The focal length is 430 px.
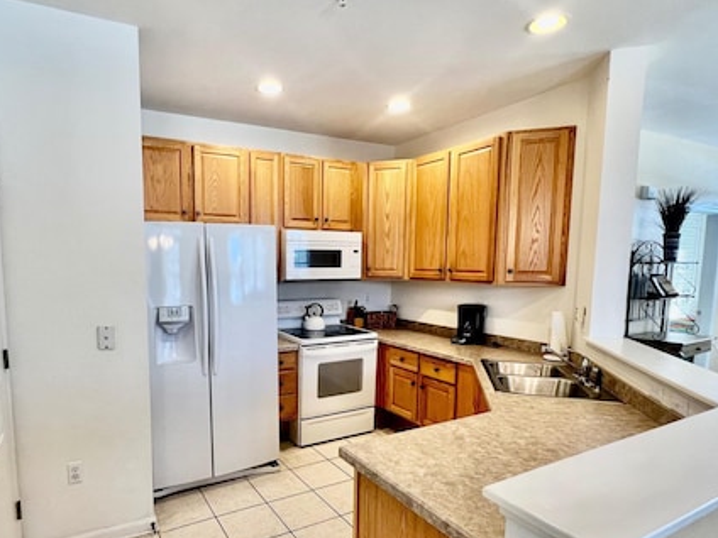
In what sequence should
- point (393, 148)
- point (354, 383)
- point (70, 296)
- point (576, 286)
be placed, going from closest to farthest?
1. point (70, 296)
2. point (576, 286)
3. point (354, 383)
4. point (393, 148)

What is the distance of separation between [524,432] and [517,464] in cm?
30

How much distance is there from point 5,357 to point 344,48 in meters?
2.27

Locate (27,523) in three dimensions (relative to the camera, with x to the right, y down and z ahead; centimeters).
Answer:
(-158, 122, 170)

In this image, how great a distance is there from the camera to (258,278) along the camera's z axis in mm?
2743

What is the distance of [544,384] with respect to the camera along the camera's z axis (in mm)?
2588

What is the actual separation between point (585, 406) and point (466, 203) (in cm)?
174

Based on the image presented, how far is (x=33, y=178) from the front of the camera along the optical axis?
175cm

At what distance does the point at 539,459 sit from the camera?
55.5 inches

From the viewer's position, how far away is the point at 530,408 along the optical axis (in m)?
1.92

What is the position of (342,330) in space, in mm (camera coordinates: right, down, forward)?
(-172, 552, 3690)

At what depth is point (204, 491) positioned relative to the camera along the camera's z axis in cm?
252

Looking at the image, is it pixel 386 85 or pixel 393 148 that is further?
pixel 393 148

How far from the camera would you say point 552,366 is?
2.79 m

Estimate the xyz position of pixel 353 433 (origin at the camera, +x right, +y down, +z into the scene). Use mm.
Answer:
(-74, 1382, 3462)

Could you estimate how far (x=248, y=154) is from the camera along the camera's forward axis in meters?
3.28

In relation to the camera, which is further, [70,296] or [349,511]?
[349,511]

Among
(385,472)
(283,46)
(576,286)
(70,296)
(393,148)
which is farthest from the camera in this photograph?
(393,148)

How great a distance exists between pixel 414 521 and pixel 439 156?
9.51ft

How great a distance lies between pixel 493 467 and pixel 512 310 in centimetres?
227

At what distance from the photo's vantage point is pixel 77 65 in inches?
74.0

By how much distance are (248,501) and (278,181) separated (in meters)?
2.35
